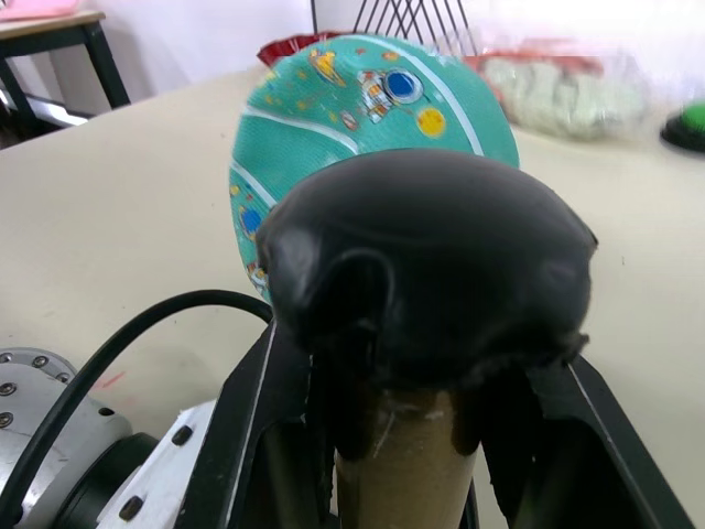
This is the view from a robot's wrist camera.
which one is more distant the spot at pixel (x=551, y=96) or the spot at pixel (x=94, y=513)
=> the spot at pixel (x=551, y=96)
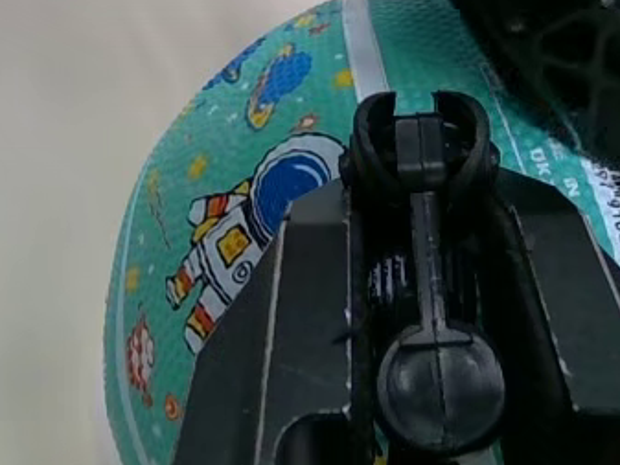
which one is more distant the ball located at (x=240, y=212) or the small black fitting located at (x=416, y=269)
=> the ball
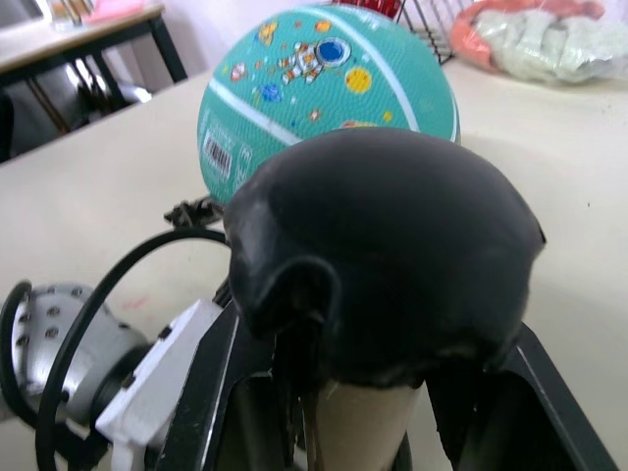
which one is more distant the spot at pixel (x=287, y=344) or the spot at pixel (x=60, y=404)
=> the spot at pixel (x=60, y=404)
